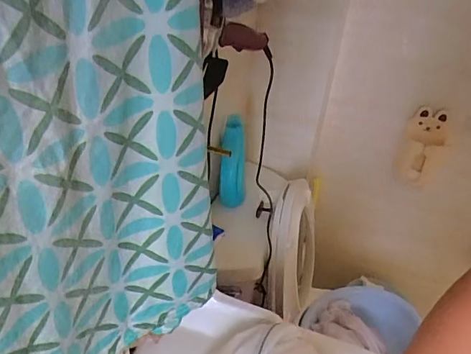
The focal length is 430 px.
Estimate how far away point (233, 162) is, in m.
1.089
